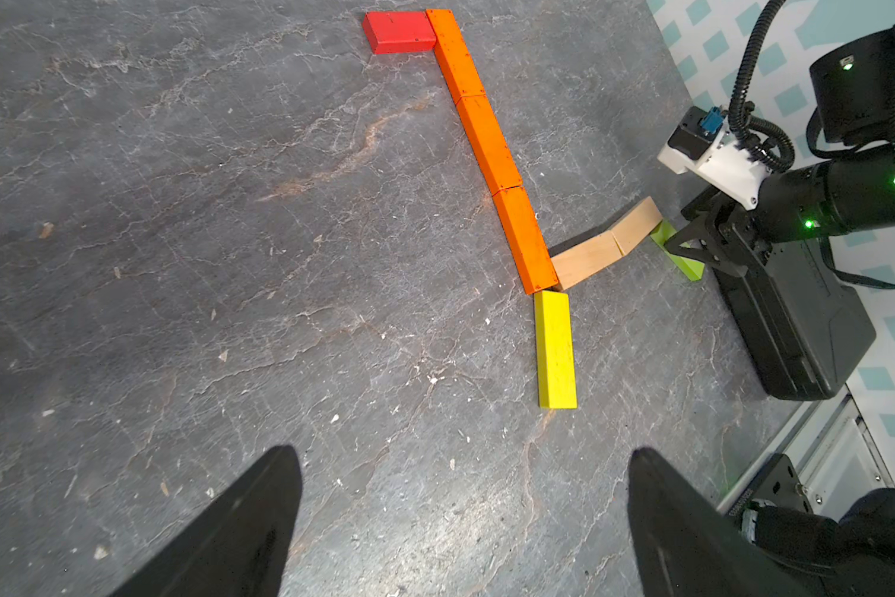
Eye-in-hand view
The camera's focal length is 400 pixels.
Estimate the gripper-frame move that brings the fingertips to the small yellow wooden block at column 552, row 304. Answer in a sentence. It's 8.0 cm right, 10.9 cm down and 22.2 cm forward.
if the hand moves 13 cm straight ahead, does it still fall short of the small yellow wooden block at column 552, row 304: Yes
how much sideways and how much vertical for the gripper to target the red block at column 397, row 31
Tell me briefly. 5.4 cm left and 8.7 cm up, roughly.
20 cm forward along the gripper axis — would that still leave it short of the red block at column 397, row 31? Yes
